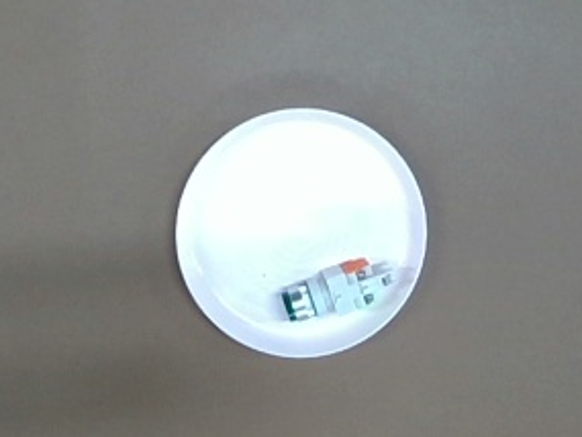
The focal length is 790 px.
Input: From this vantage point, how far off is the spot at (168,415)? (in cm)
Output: 60.7 centimetres.
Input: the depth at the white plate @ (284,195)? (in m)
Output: 0.589 metres.
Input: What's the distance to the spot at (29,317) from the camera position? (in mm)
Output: 593 millimetres.
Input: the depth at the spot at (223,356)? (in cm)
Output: 60.5 centimetres.
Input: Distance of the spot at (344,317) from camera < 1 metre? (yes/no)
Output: Yes.
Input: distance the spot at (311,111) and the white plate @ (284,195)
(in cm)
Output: 6.4 centimetres.
